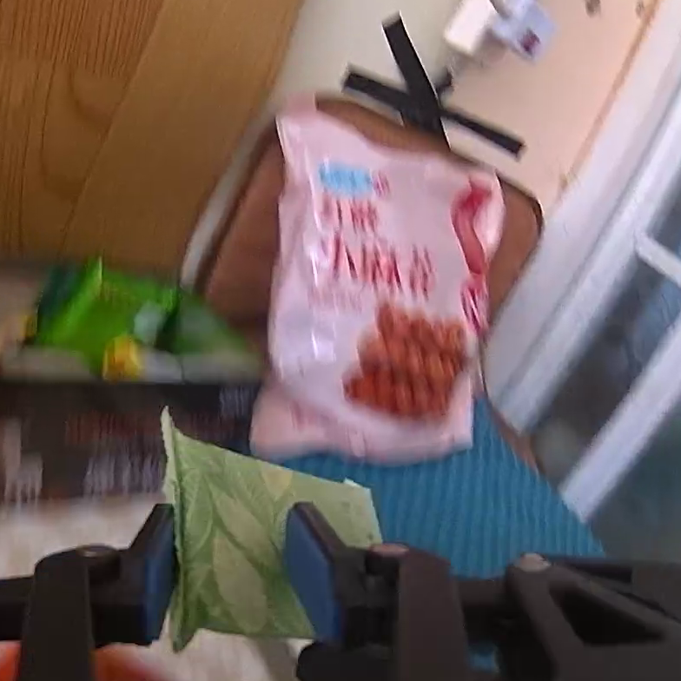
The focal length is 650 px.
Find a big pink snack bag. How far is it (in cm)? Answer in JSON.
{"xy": [390, 237], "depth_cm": 41.7}
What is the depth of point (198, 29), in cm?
33.9
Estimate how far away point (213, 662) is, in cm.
26.4
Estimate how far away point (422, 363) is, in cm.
43.6
